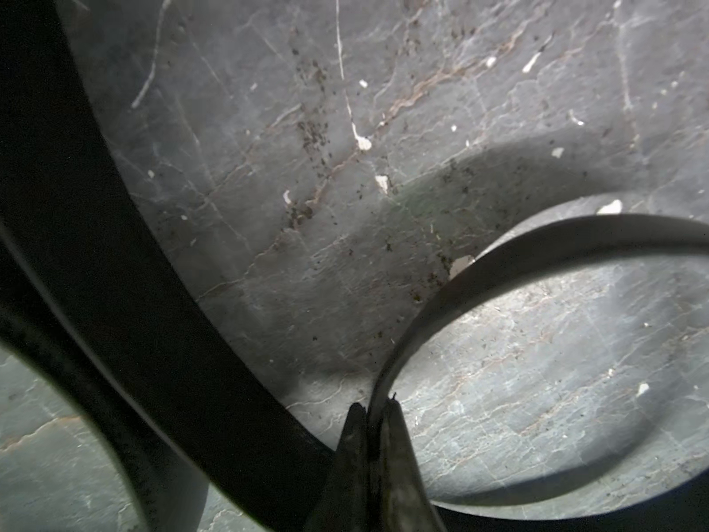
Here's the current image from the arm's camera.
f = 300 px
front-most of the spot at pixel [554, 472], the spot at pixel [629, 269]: The spot at pixel [629, 269].
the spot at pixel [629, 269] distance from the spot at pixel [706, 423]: 7.9 centimetres.
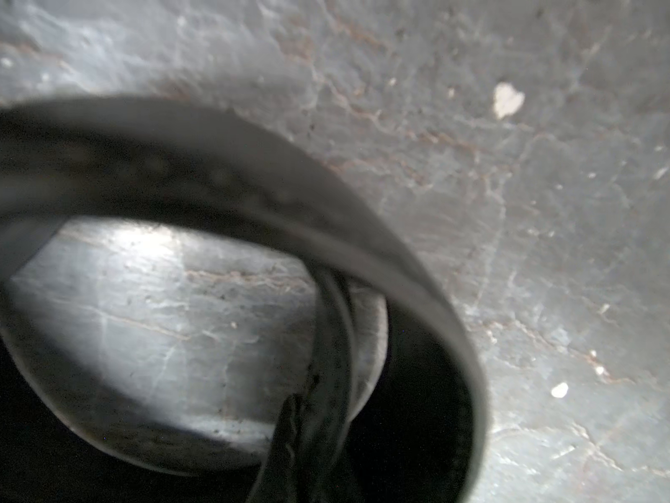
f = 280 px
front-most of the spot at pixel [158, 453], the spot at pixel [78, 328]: The spot at pixel [78, 328].
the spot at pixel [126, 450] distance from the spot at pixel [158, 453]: 1.0 centimetres.
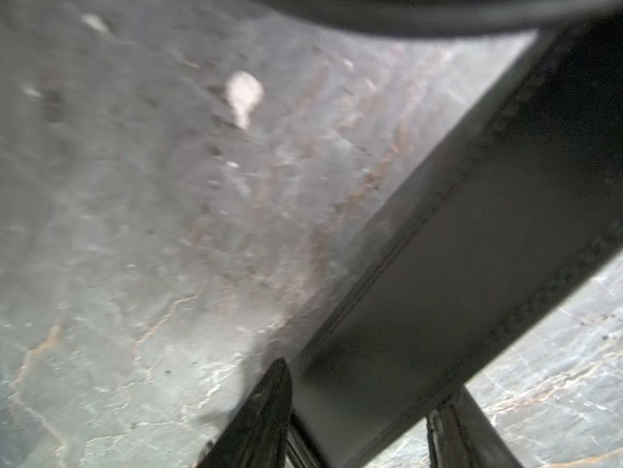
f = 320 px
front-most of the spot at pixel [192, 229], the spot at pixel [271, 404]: The spot at pixel [271, 404].
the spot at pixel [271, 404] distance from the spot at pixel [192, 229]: 5.4 centimetres.
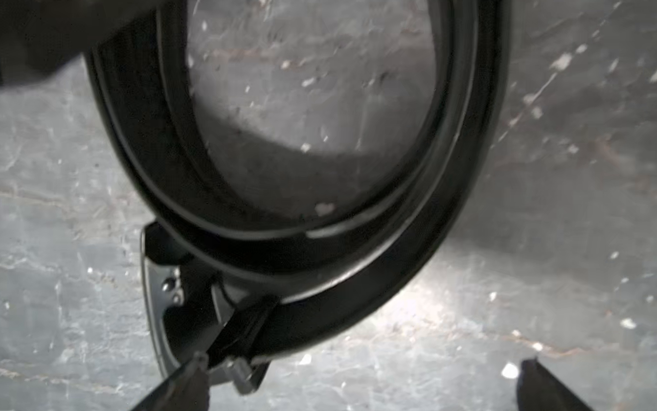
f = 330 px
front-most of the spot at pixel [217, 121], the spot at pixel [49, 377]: The spot at pixel [217, 121].
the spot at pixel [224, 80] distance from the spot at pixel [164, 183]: 4.6 centimetres.
